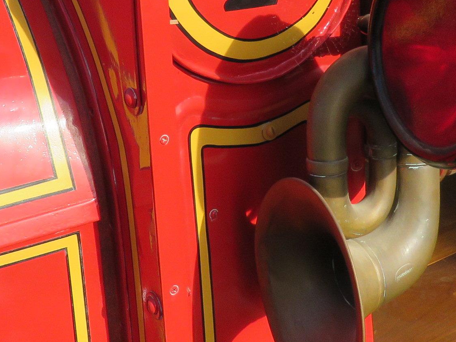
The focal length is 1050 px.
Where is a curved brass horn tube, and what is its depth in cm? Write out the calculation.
Position in the image: (335, 146)
Edges: (340, 56), (361, 234)
Apparent size = sqrt((361 - 340)**2 + (234 - 56)**2) = 179 px
True size ~ 15.4 cm
Depth = focal length * true size / apparent size = 1050 * 15.4 / 179 = 90.3 cm
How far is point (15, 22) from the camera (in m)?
0.920
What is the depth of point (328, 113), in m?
0.906
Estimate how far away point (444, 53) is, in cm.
86.7
